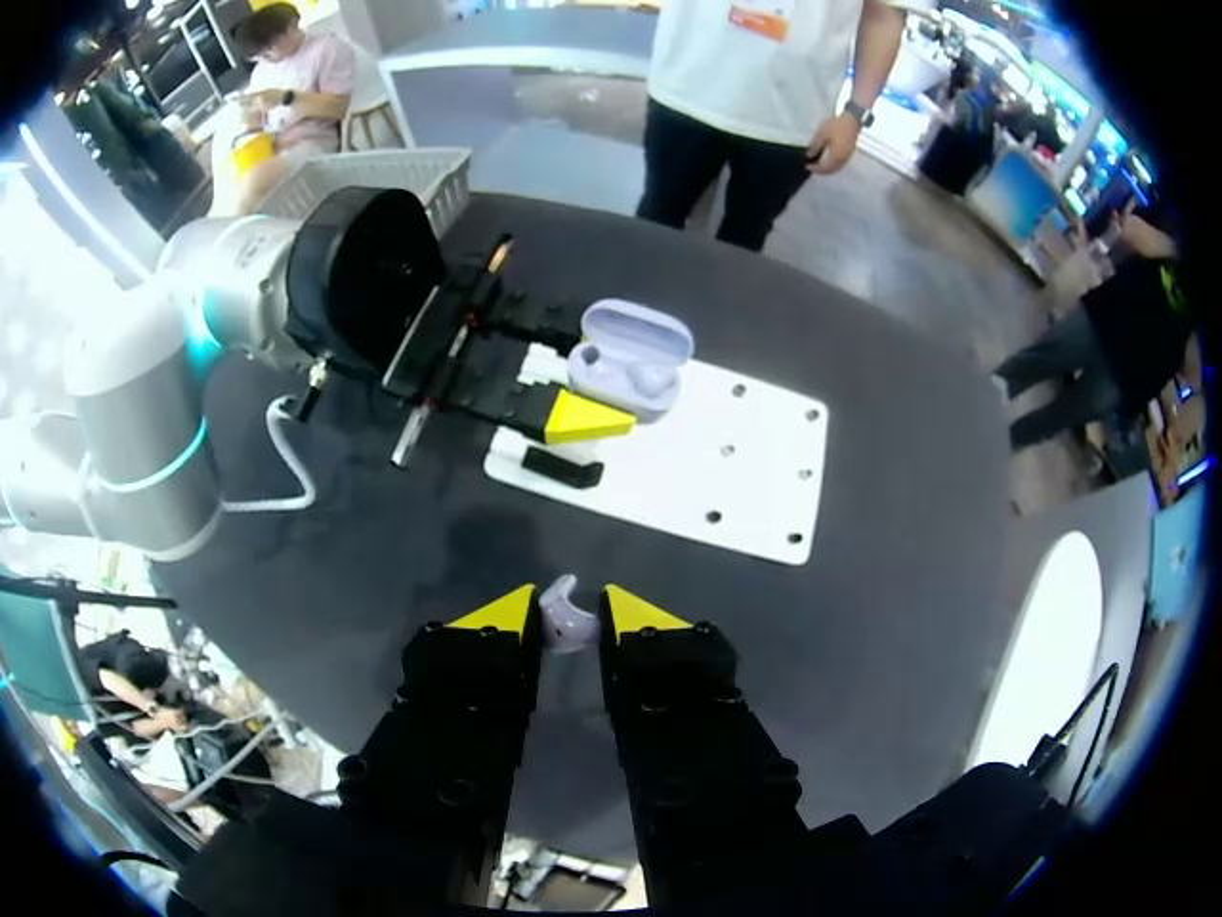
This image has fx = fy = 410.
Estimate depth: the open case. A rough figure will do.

171 millimetres

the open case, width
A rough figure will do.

45 millimetres

